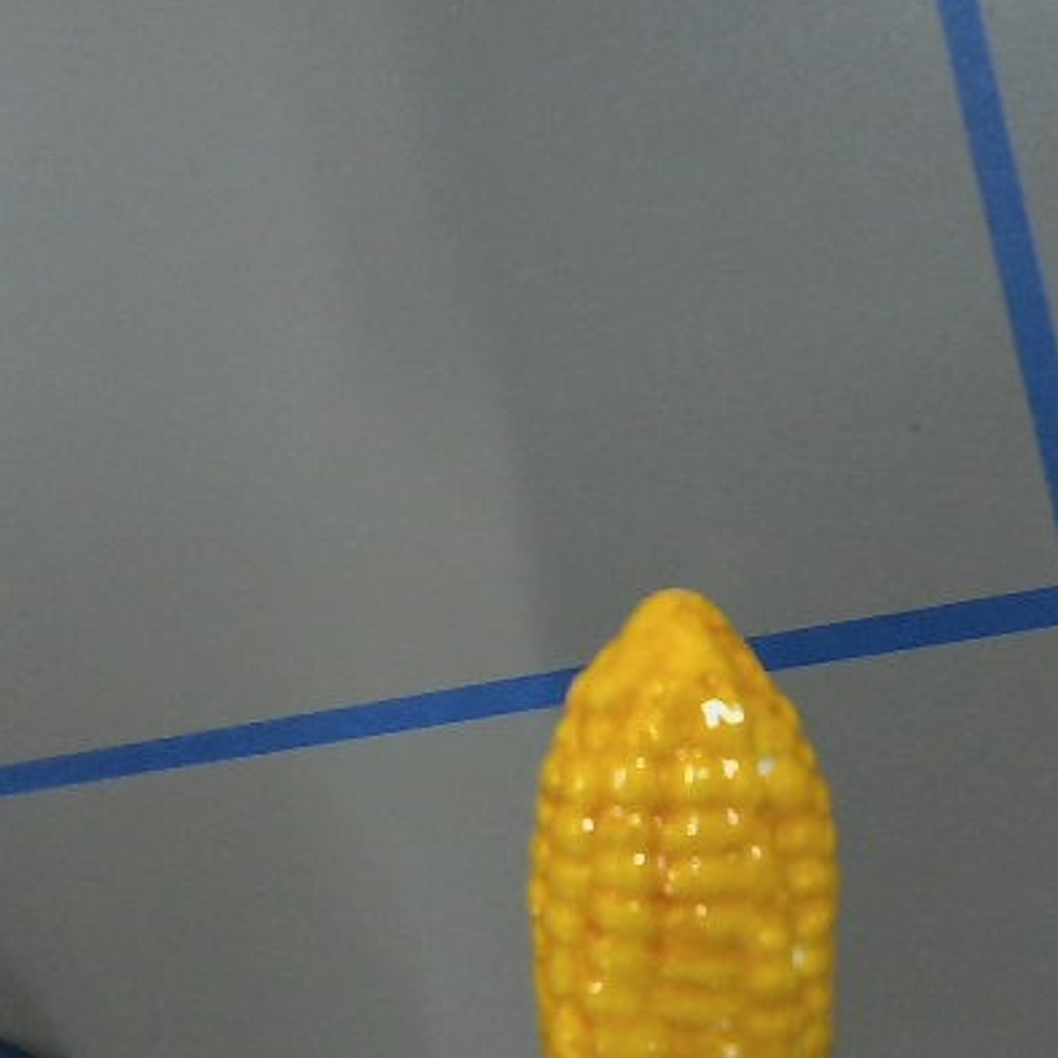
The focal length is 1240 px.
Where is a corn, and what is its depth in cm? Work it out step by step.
Pixel: (683, 852)
Opposite edges: (533, 856), (833, 856)
Size in the image = 833 - 533 = 300 px
True size ≈ 3.5 cm
Distance from the camera = focal length · true size / size in the image = 1240 · 3.5 / 300 = 14.5 cm
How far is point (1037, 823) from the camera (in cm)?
31.7
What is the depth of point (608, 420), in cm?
35.4
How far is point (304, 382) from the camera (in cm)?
38.5
